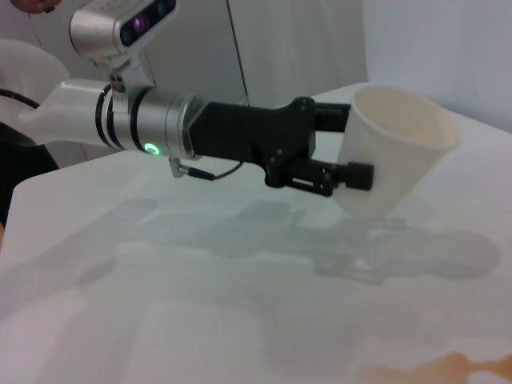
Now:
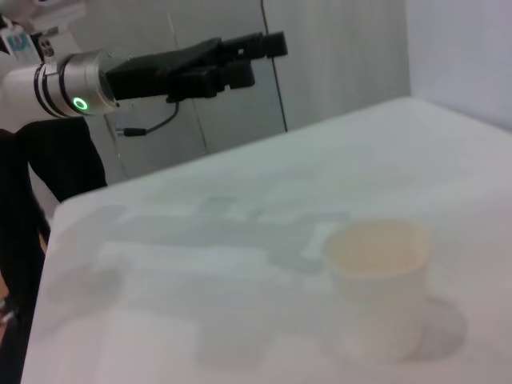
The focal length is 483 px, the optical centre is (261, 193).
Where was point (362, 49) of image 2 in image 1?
[324, 37]
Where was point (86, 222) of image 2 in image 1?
[45, 201]
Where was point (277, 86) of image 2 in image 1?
[242, 74]
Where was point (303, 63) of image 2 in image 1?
[268, 52]
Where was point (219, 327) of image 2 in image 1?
[178, 294]
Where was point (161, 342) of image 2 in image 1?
[120, 309]
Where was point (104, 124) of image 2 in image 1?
hidden
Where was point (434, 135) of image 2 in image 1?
hidden
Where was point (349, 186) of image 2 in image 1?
hidden
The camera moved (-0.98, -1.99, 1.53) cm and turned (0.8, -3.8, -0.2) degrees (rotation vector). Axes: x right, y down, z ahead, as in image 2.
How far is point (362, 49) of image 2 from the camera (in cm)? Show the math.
Match in image 1: (324, 37)
Lens distortion: small
Corrected for the turn = (324, 37) rotated by (-0.8, 3.8, 0.2) degrees = (357, 43)
Shift in y = 43 - 49 = -6 px, too small to triangulate
Estimated depth: about 142.2 cm
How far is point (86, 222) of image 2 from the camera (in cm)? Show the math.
Match in image 1: (45, 201)
Lens distortion: small
Corrected for the turn = (45, 201) rotated by (-0.8, 3.8, 0.2) degrees = (82, 207)
Shift in y = 207 - 222 = -15 px
Pixels from centre = 207 - 193 = 14 px
Depth = (focal length * move down - pixels from centre * move ahead) / shift = (483 * (-1.99) - 14 * 1.53) / (-15) = (-961.17 - 21.42) / (-15) = -982.59 / (-15) = 65.5 cm
